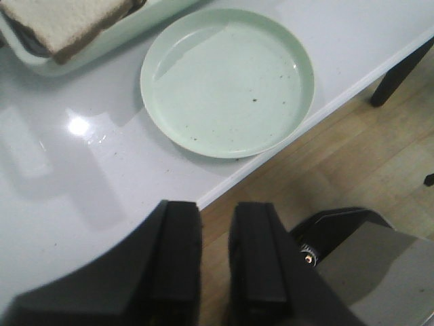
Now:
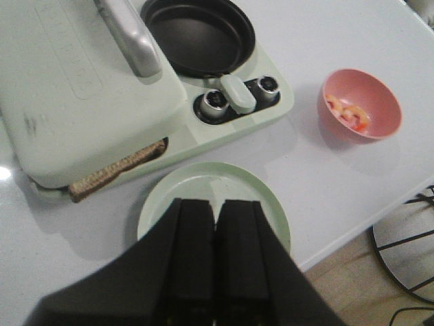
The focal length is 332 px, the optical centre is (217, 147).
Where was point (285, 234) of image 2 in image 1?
[308, 70]
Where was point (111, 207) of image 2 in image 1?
[113, 80]
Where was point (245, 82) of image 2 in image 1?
out of view
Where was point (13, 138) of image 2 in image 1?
out of view
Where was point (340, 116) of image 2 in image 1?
out of view
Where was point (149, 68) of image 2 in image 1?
out of view
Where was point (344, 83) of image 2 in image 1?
out of view
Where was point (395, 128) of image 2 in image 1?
out of view
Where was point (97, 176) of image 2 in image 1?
[73, 33]
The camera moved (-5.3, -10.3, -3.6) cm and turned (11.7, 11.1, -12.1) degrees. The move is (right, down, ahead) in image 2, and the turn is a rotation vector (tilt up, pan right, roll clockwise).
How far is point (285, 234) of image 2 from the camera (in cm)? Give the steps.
In image 1: (308, 70)
Lens distortion: small
With the camera's turn undone = (308, 70) rotated by (-11.7, -11.1, 12.1) degrees = (247, 153)
Disparity in y = 153 - 234 = -81 px
Pixels from centre = 153 - 147 = 6 px
Depth = (focal length · move down - pixels from centre · move ahead) / disparity = (332 · (-10.3) - 6 · (-3.6)) / (-81) = (-3419.6 - (-21.6)) / (-81) = -3398 / (-81) = 42.0 cm
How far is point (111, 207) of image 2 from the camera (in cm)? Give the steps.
In image 1: (113, 80)
Lens distortion: small
With the camera's turn undone = (113, 80) rotated by (-11.7, -11.1, 12.1) degrees = (52, 118)
Disparity in y = 118 - 207 = -89 px
Pixels from centre = 118 - 147 = -29 px
Depth = (focal length · move down - pixels from centre · move ahead) / disparity = (332 · (-10.3) - (-29) · (-3.6)) / (-89) = (-3419.6 - 104.4) / (-89) = -3524 / (-89) = 39.6 cm
